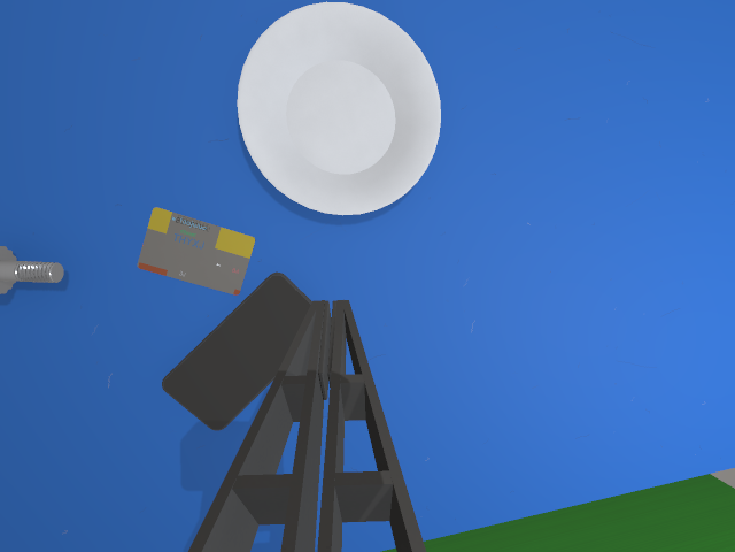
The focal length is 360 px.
In this picture, how far from the camera is the bolt @ (25, 270)? Reply in plain English.
The camera is 26.5 centimetres from the bolt @ (25, 270).

Does pixel (733, 192) appear closer to the camera than the card @ (195, 252) in this picture? (yes/no)
No

What's the depth to the plate @ (339, 108)? Reply in plain English.
31.0 centimetres, roughly.

distance camera pixel (403, 4)
Reply in plain English.
It's 31.3 centimetres away.

What distance separates the phone @ (239, 353) from the camera? Reply in plain English.
The phone @ (239, 353) sits about 31.3 centimetres away.

